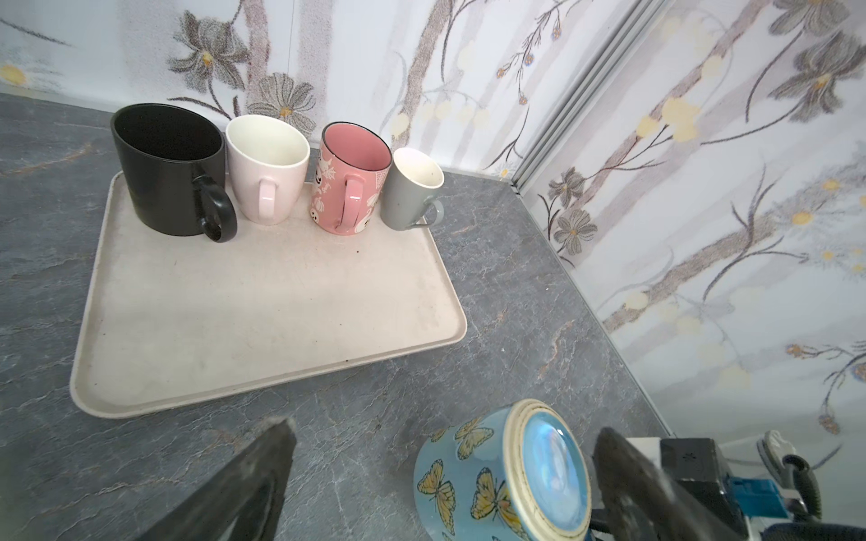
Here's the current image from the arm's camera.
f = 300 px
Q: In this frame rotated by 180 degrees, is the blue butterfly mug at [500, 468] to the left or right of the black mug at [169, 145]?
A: left
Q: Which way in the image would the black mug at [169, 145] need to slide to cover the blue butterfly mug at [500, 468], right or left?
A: right
